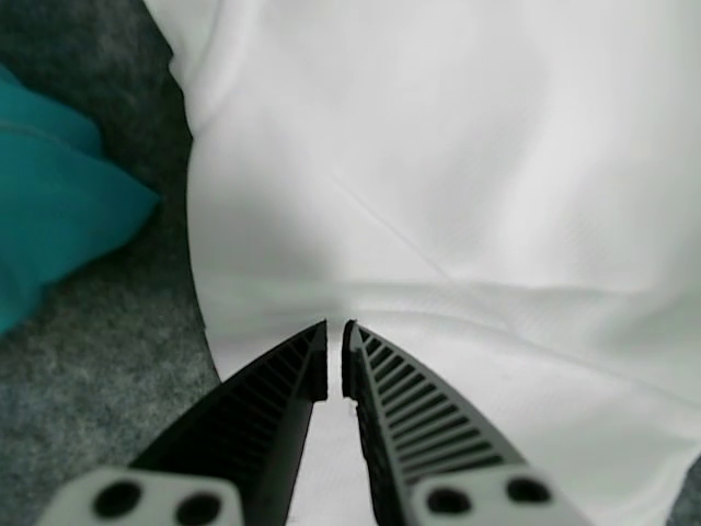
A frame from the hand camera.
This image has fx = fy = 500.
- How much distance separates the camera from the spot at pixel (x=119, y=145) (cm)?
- 13.6 cm
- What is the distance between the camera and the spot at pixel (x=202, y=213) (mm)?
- 138 mm
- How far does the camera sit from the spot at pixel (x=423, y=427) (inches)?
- 3.6 in
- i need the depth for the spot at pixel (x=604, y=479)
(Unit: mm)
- 148 mm
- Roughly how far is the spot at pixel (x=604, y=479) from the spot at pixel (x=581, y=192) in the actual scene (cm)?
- 8.5 cm
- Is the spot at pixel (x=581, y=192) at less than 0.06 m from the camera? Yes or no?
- no
